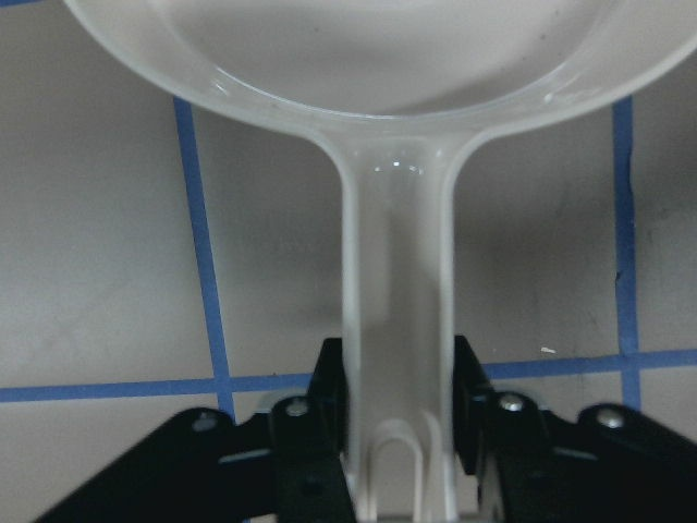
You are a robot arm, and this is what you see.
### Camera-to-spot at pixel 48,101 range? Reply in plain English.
30.5 cm.

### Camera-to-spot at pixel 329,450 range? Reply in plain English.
9.3 cm.

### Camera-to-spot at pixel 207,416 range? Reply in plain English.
10.6 cm.

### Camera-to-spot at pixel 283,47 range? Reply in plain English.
18.3 cm.

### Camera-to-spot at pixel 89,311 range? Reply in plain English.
31.1 cm.

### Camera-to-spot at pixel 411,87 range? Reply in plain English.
18.6 cm.

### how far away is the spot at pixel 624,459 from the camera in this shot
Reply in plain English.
About 9.7 cm from the camera.

